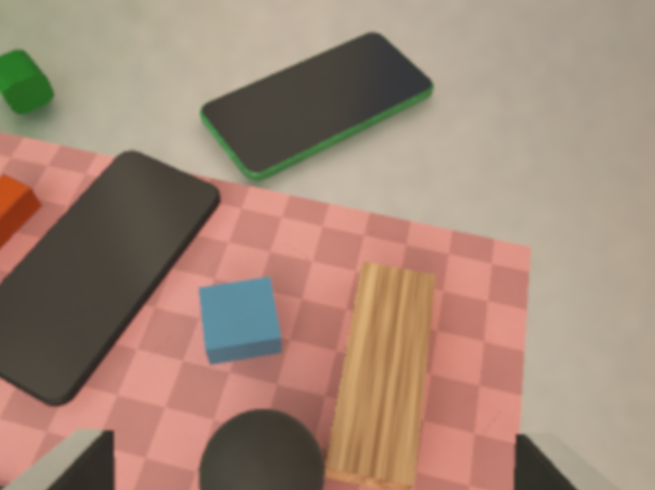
I'd like the distance from the camera to the block @ [382, 380].
291 mm
Please compare the ball @ [262, 475] and pixel [272, 359] and say which is nearer to the camera.
the ball @ [262, 475]
From where the camera stands, is the phone @ [88, 277] or pixel [543, 183] closer?
the phone @ [88, 277]
Could you figure out which of the plug @ [20, 82] and pixel [45, 12] is farther away?
pixel [45, 12]
Report the depth value at pixel [233, 61].
447 mm
Which is at less depth: pixel [24, 148] or pixel [553, 427]?
pixel [553, 427]
